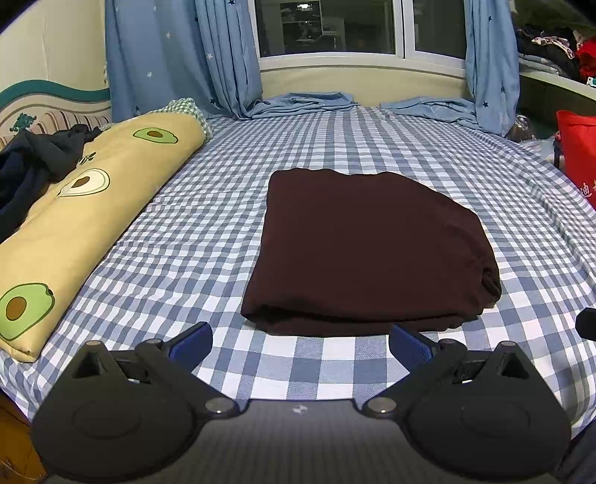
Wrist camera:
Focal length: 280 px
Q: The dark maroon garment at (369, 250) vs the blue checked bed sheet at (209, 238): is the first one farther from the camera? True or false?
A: False.
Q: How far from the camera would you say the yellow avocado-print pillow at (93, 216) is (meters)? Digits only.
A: 0.418
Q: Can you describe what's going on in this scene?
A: A gripper with two dark jaws is held over a bed with a checked sheet, where a dark brown-maroon piece of fabric lies folded in the middle. A long yellow pillow with avocado pictures rests along the left side. Behind the bed is a window with curtains, and more clothes are piled at the upper right.
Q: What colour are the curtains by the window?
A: Light blue
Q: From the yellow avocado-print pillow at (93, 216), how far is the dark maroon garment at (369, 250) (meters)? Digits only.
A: 0.498
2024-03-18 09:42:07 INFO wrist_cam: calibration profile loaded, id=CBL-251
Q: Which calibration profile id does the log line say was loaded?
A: CBL-251
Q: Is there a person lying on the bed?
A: No, nobody is lying on the bed.
